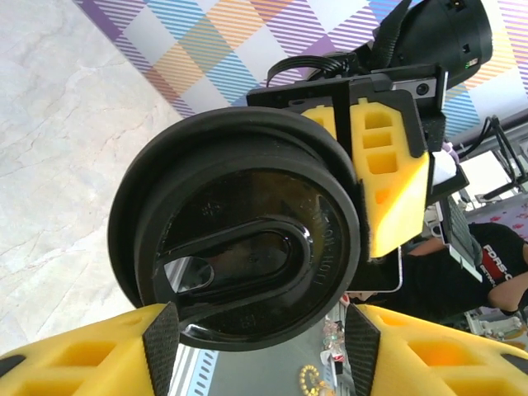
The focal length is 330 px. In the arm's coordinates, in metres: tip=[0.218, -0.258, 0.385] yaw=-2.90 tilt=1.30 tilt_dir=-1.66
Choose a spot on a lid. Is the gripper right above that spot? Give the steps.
Lid: at (247, 247)
Spot straight below the gripper: (198, 340)
Error right in the image ≈ -0.006 m, ignoring height (the point only appears right of the landing spot because of the viewpoint)
Error up in the image ≈ 0.023 m
Image right, in the arm's axes = (cos(yaw), sin(yaw)) = (cos(-2.90), sin(-2.90)) = (-0.971, -0.239)
Image up, in the arm's axes = (-sin(yaw), cos(yaw)) = (0.239, -0.971)
Move = error right · image right + error up · image up = -0.006 · (-0.971, -0.239) + 0.023 · (0.239, -0.971) = (0.011, -0.021) m
Goal = tip + move = (0.218, -0.258) + (0.011, -0.021) = (0.229, -0.279) m
Distance to move = √(0.011² + (-0.021)²) = 0.024 m
Lined up (within 0.02 m)? 0.024 ≥ 0.02, so no
